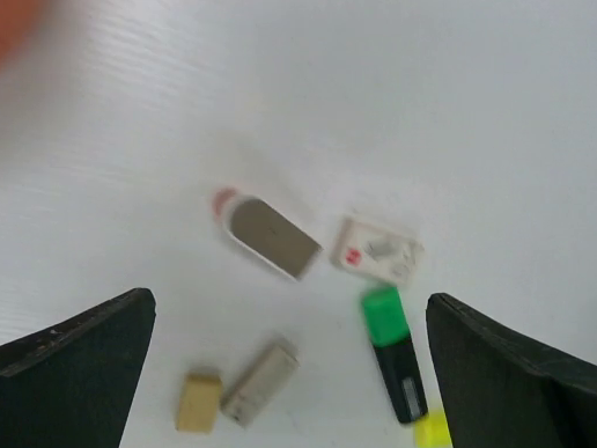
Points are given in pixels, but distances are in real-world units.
distance from the spot at pixel (102, 447) to the spot at pixel (388, 88) ... 25.3 cm
direct distance the spot at pixel (230, 154)–the spot at pixel (506, 384) ... 21.1 cm
farther from lens, the spot at pixel (506, 384) or the spot at pixel (430, 38) ... The spot at pixel (430, 38)
the spot at pixel (388, 88) distance from lens ... 29.1 cm
the spot at pixel (102, 447) depth from viewpoint ... 11.2 cm
3D dist the spot at pixel (413, 366) to the spot at pixel (430, 38) ... 21.8 cm
